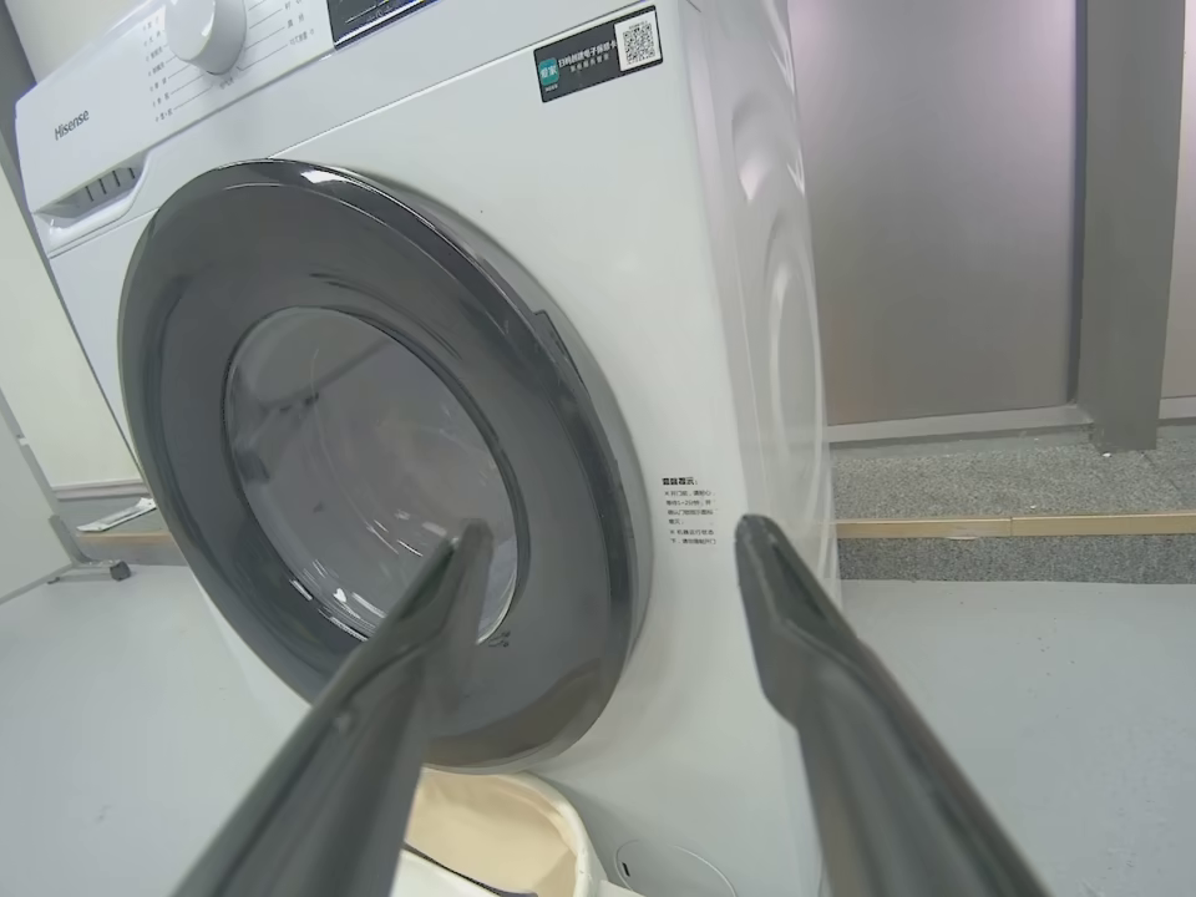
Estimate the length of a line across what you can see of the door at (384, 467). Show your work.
Actual size ≈ 46.7 cm
Opposite edges: (220, 168), (541, 752)
Size in pixels = √((541 - 220)² + (752 - 168)²) = 666 px
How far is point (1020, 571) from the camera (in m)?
0.94
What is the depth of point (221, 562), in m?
0.56
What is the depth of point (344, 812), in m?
0.06
